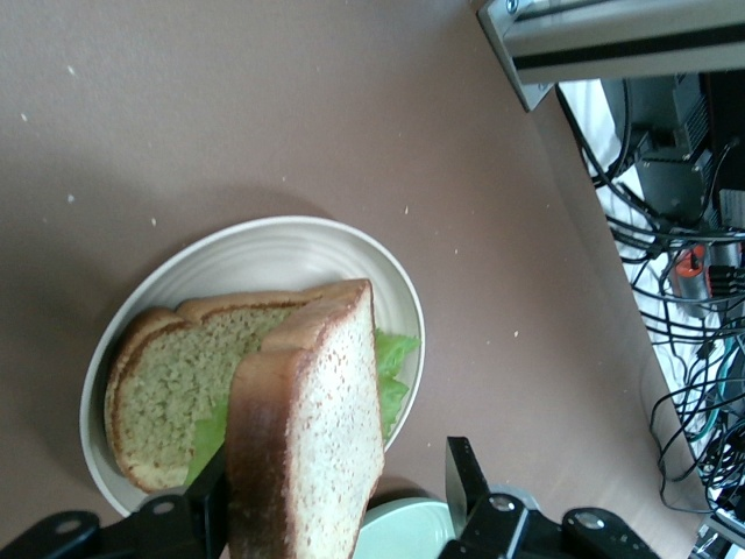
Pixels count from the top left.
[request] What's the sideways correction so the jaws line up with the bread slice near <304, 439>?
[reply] Left 1.0 centimetres
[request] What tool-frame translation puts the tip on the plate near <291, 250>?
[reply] Left 3.8 centimetres, up 7.3 centimetres, forward 9.9 centimetres
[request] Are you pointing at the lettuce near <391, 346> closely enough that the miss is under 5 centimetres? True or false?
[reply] True
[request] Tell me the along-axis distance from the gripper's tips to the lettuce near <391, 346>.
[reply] 12.8 centimetres
